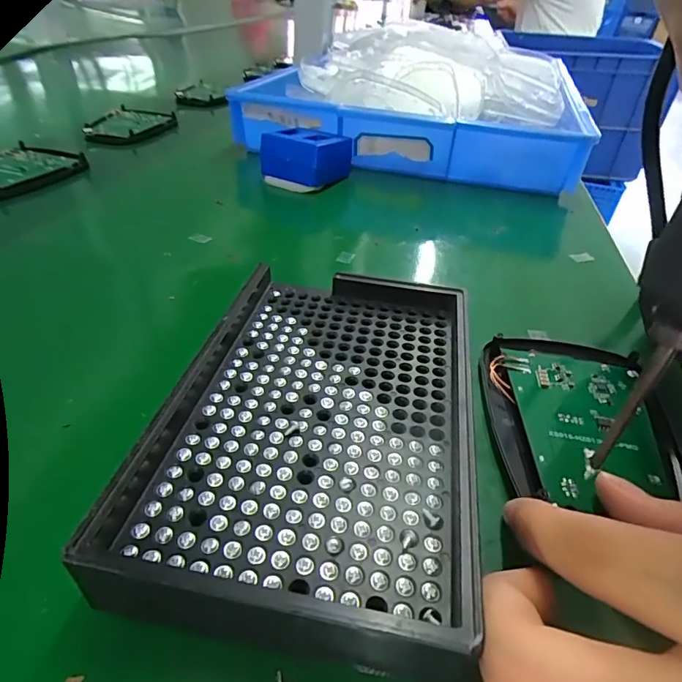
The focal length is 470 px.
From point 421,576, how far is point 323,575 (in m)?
0.023

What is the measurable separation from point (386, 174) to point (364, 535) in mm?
324

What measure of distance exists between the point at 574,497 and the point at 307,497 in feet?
0.263

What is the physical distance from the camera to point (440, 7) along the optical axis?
2160 millimetres

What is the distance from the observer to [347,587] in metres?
0.108

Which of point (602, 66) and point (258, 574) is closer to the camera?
point (258, 574)

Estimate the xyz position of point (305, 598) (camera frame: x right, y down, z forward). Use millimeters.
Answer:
(-8, 58, 105)

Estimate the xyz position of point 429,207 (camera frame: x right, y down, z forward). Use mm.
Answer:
(72, -110, 382)

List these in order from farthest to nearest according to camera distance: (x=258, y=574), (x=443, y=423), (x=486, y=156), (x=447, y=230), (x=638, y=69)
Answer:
(x=638, y=69) → (x=447, y=230) → (x=486, y=156) → (x=443, y=423) → (x=258, y=574)

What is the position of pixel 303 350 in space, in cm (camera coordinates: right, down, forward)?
(-1.4, 0.4, 17.4)

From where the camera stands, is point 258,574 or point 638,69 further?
point 638,69

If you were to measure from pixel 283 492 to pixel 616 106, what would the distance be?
71.04 inches

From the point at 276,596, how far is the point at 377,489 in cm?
3.8

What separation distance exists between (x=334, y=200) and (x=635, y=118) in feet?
5.064

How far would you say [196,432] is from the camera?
14.2 centimetres

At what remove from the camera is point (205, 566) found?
0.110m

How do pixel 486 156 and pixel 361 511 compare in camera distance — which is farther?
pixel 486 156

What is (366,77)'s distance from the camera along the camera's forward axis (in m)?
0.404

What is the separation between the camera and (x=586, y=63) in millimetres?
1460

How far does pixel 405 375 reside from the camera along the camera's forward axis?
0.543 ft

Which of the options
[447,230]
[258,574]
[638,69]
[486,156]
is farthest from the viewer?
[638,69]

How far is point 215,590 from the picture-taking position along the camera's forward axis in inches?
4.15

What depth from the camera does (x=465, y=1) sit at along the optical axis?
6.560ft
